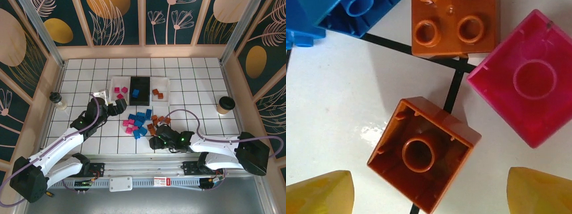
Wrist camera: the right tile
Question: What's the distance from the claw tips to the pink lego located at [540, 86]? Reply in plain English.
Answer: 51 mm away.

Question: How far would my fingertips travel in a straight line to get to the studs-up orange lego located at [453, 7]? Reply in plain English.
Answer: approx 64 mm

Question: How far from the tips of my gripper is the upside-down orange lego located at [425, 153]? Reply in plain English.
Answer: 17 mm in a straight line.

